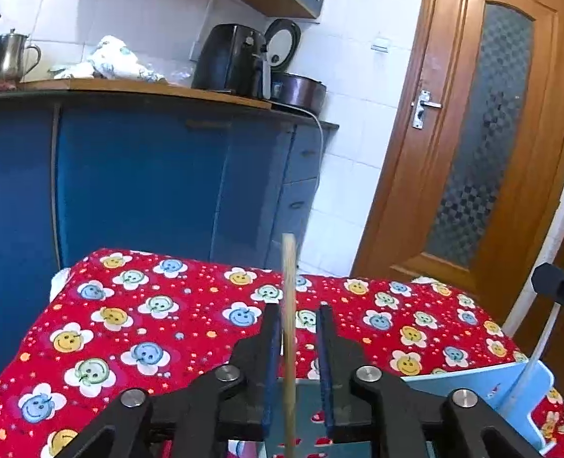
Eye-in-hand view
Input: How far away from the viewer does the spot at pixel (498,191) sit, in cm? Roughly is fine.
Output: 113 centimetres or so.
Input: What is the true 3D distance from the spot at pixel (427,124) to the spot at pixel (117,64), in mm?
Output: Around 1204 millimetres.
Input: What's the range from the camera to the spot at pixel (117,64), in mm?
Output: Estimated at 463 millimetres.
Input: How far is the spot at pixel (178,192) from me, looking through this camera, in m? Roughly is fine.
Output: The spot at pixel (178,192) sits about 0.69 metres away.
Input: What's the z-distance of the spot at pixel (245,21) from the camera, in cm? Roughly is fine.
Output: I'd estimate 126 centimetres.
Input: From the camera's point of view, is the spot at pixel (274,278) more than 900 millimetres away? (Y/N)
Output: N
